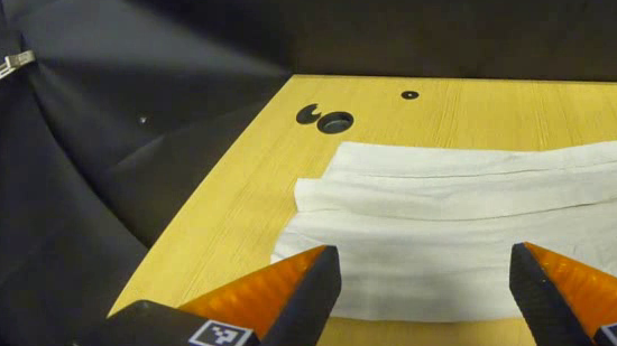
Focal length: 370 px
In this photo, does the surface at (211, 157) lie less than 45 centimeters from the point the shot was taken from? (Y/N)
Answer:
N
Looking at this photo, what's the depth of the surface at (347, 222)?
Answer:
Around 36.3 centimeters.
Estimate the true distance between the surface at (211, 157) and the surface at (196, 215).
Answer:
roughly 32.8 centimeters
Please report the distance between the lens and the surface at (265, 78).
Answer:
It's roughly 64.4 centimeters from the lens.
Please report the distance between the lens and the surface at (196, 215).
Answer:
43.8 centimeters from the camera.
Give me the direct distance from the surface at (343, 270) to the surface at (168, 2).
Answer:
Looks like 50.6 centimeters.
